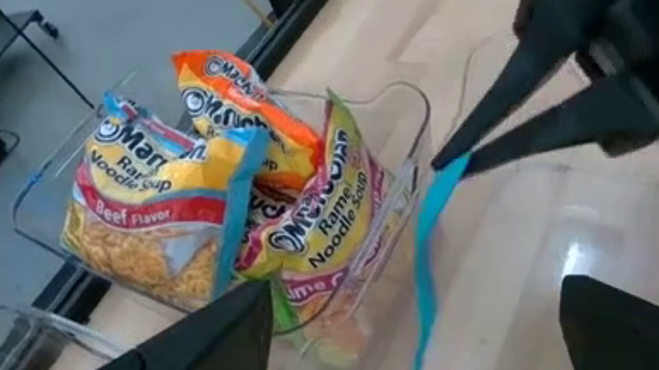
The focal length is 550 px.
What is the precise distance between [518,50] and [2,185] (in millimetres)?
2390

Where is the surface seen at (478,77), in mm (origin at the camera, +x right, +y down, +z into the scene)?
(127, -91, 465)

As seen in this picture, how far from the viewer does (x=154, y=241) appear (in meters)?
0.326

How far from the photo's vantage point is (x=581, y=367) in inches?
3.72

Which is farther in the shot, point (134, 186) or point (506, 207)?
point (506, 207)

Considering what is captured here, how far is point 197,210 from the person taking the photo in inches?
12.87

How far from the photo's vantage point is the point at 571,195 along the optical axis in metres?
0.367

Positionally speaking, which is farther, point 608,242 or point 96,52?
point 96,52

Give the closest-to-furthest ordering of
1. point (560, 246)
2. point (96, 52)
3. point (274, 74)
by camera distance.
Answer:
point (560, 246) < point (274, 74) < point (96, 52)

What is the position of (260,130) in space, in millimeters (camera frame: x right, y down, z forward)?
(-41, -33, 335)

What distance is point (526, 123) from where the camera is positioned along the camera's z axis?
0.212 m

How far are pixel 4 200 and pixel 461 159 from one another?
7.497ft

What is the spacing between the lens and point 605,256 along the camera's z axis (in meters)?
0.332

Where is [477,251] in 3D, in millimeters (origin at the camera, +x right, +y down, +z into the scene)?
(99, 45, 365)

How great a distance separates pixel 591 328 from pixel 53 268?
1953 millimetres

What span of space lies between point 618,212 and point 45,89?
270.7 cm

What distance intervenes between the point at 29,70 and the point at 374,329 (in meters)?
2.879

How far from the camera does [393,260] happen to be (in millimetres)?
337

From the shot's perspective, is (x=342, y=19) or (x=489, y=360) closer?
(x=489, y=360)

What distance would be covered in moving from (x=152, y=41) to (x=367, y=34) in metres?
2.208

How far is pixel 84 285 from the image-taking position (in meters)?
0.442

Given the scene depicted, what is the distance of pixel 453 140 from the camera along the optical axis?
0.221 m

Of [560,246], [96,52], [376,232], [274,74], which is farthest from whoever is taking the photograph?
[96,52]
